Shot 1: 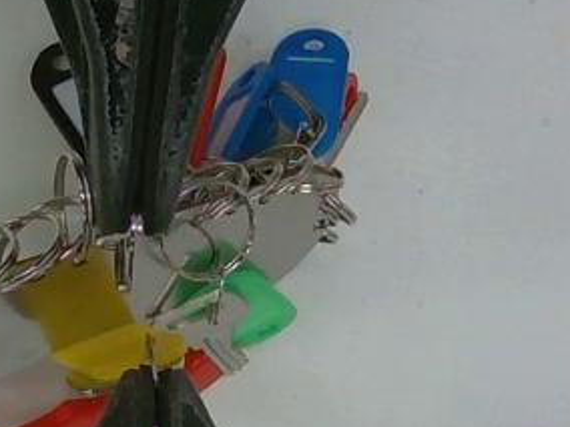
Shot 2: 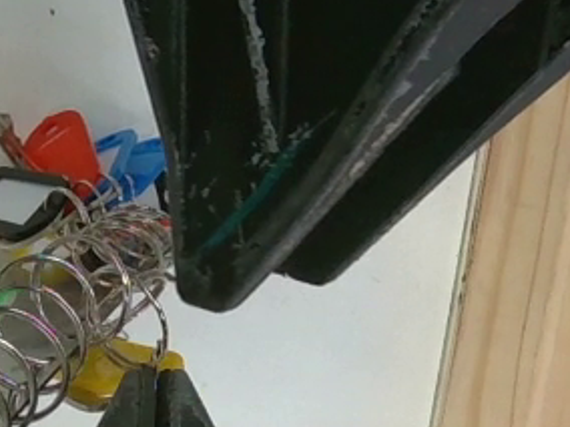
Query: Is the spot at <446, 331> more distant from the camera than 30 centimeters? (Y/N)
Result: Y
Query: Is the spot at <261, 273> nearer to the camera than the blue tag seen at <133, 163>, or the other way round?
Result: Should be the spot at <261, 273>.
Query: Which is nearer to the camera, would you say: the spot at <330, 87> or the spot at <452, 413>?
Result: The spot at <330, 87> is closer to the camera.
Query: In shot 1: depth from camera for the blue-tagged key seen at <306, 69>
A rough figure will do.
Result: That's 22 centimeters.
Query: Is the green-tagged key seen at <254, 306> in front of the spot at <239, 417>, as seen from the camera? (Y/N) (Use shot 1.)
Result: Y
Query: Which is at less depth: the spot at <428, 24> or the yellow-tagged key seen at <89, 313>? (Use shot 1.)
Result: That's the yellow-tagged key seen at <89, 313>.
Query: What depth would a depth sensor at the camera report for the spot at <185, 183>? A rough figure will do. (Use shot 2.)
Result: 14 centimeters, roughly.
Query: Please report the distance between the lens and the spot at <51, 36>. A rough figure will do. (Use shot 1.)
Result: It's 21 centimeters away.
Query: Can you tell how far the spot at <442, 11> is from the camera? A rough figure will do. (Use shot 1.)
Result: Estimated at 28 centimeters.
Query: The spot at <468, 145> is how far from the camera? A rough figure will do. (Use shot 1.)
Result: Its depth is about 28 centimeters.
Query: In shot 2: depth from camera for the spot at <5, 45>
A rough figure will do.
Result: The spot at <5, 45> sits about 23 centimeters away.
